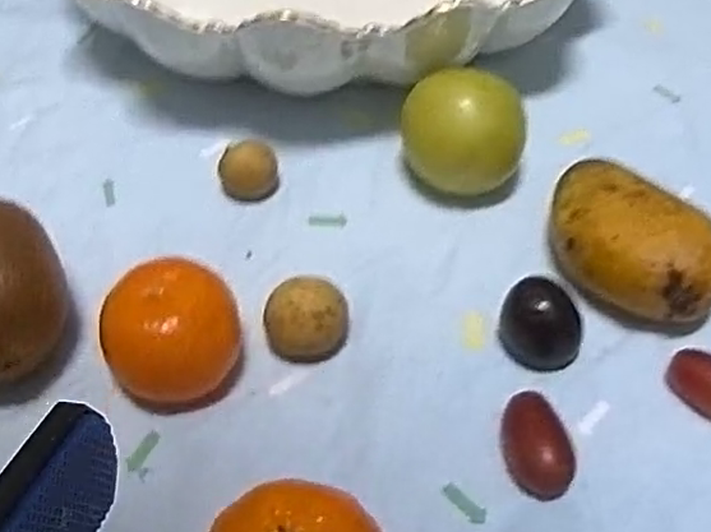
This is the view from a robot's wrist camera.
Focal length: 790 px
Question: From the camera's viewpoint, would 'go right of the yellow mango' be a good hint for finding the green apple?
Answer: no

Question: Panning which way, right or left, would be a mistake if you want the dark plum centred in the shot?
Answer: left

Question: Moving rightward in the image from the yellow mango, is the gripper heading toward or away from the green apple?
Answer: away from

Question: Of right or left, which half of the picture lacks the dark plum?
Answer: left

